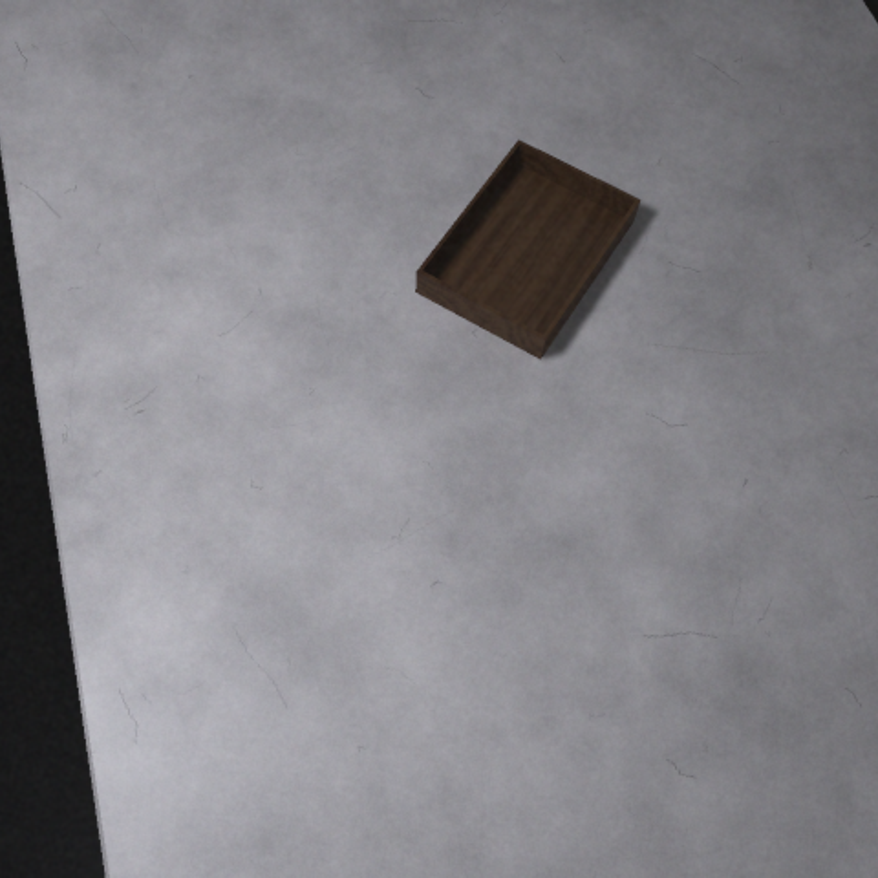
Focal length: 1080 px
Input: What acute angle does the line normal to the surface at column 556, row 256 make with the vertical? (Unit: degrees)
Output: ~0°
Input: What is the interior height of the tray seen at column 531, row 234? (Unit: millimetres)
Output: ~16 mm
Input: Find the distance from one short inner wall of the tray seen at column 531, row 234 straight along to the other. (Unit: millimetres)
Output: ~98 mm
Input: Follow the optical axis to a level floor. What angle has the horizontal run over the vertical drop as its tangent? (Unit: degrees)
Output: ~27°
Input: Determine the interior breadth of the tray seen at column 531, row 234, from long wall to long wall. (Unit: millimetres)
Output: ~69 mm
